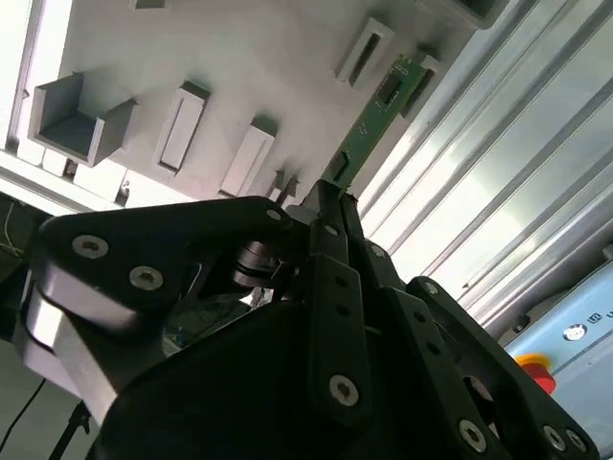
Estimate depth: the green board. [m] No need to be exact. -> The camera depth at the green board is 0.15 m.
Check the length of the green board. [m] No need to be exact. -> The span of the green board along its longest direction is 0.06 m.
